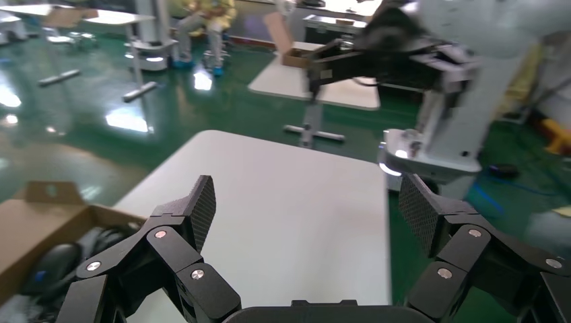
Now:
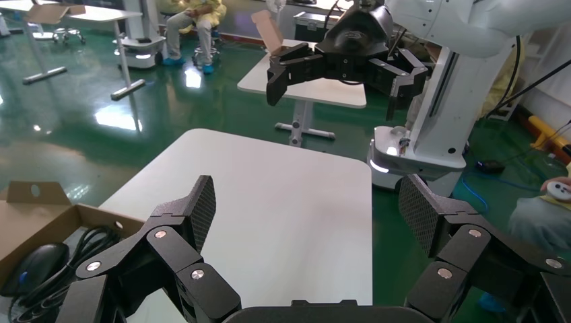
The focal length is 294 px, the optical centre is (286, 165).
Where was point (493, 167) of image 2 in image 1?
[507, 172]
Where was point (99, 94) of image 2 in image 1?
[112, 96]
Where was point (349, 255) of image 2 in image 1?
[364, 259]
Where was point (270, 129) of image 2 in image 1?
[279, 131]
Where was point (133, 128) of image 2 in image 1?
[144, 130]
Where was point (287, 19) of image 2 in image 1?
[297, 21]
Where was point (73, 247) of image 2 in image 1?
[88, 247]
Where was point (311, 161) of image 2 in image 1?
[323, 163]
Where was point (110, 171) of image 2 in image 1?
[122, 172]
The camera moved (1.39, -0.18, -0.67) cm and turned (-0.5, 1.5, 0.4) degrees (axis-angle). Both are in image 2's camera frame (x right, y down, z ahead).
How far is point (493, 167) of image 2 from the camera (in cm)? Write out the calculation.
Match in image 1: (507, 172)
Lens distortion: small
With the camera's turn undone = (507, 172) rotated by (0.5, -1.5, -0.4) degrees = (495, 168)
Parallax in x = 495 − 493 = 2 px, too small to triangulate
Depth ≈ 239.5 cm
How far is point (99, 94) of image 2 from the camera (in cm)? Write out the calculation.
Match in image 1: (112, 96)
Lens distortion: small
With the camera's turn undone = (112, 96) rotated by (0.5, -1.5, -0.4) degrees = (101, 93)
Parallax in x = 101 − 99 = 2 px, too small to triangulate
Depth ≈ 297.6 cm
